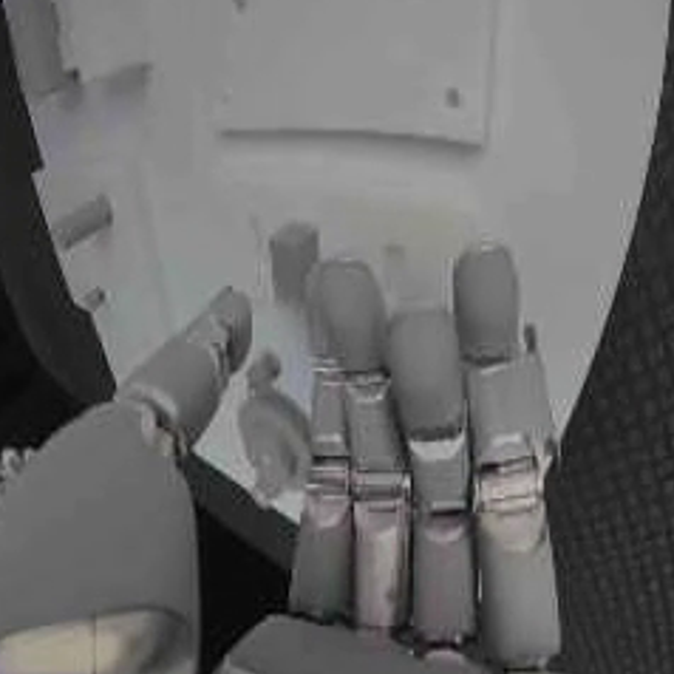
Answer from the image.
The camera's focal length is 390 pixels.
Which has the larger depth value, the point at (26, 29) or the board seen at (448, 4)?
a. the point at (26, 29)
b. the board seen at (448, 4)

a. the point at (26, 29)

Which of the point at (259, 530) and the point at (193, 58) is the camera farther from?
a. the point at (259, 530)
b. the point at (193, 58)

a. the point at (259, 530)

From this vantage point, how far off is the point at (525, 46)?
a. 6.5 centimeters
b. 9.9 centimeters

b. 9.9 centimeters

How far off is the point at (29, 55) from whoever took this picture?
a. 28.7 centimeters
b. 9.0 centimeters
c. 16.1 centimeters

c. 16.1 centimeters

